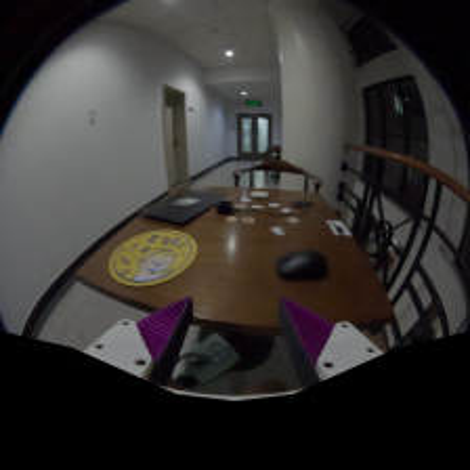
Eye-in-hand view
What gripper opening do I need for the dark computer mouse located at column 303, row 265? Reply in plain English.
That'd be about 5.7 cm.

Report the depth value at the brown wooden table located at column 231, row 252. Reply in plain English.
Somewhere near 41.0 cm.

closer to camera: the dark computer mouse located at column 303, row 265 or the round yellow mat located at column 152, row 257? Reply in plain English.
Closer: the dark computer mouse

